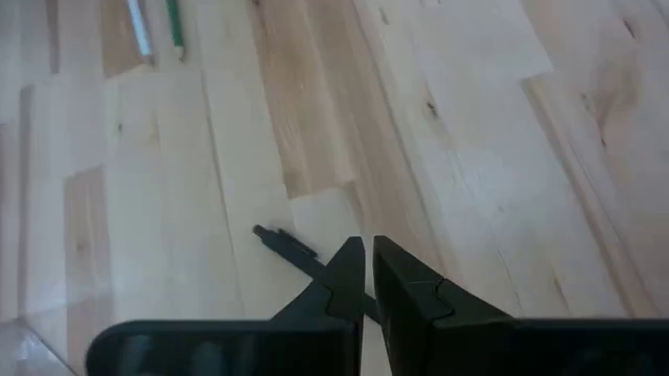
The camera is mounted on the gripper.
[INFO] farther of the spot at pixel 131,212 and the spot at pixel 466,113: the spot at pixel 131,212
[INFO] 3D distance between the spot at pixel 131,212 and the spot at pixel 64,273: 6.7 cm
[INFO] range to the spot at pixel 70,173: 26.3 cm
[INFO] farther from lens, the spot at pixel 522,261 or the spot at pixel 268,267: the spot at pixel 268,267
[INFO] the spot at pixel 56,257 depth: 24.8 cm
